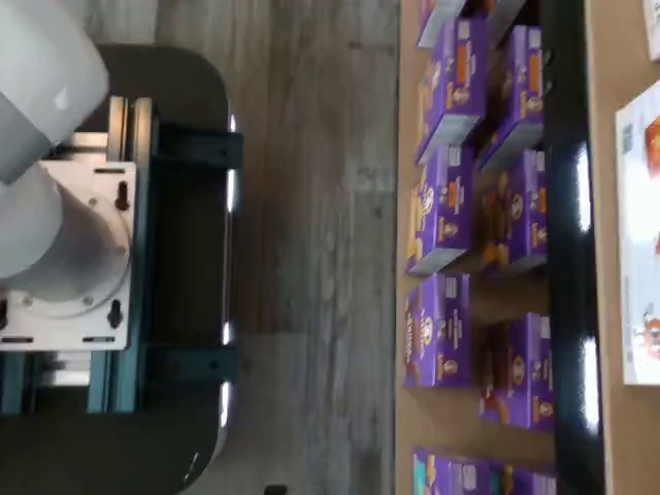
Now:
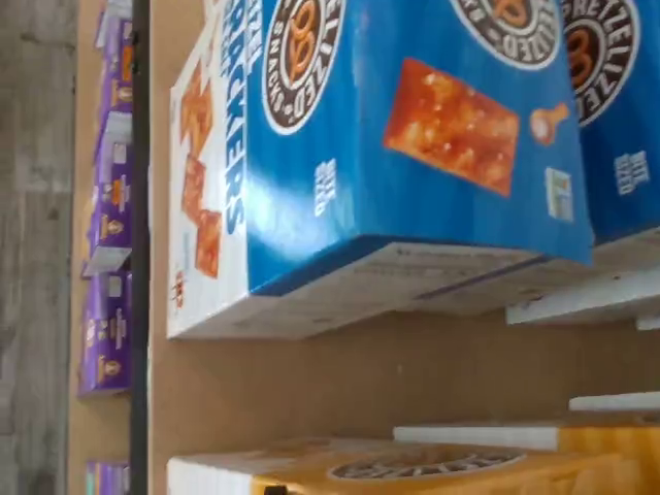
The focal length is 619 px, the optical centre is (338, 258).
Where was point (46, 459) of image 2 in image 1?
[374, 440]
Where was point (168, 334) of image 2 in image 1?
[626, 380]
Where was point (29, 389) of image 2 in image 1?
[359, 373]
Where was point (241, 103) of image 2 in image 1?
out of view
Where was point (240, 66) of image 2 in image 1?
out of view
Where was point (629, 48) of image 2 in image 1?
out of view
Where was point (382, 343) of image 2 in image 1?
out of view
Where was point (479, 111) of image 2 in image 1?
out of view
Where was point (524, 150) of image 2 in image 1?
out of view
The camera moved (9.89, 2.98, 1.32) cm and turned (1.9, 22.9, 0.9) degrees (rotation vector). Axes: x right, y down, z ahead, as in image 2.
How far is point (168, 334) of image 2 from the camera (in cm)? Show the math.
In image 1: (626, 380)
Lens distortion: small
With the camera's turn undone = (626, 380) rotated by (-1.9, -22.9, -0.9) degrees = (363, 387)
Parallax in x = 363 − 168 = 195 px
Pixels from centre = 363 − 338 = 25 px
Depth = (focal length × move right − pixels from centre × move ahead) ÷ parallax = (619 × 9.89 − 25 × 1.32) ÷ 195 = (6121.91 − 33) ÷ 195 = 6088.91 ÷ 195 = 31.2 cm
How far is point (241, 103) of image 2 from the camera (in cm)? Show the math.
In image 1: out of view, so can't triangulate
Depth by eye ≈ 22.7 cm
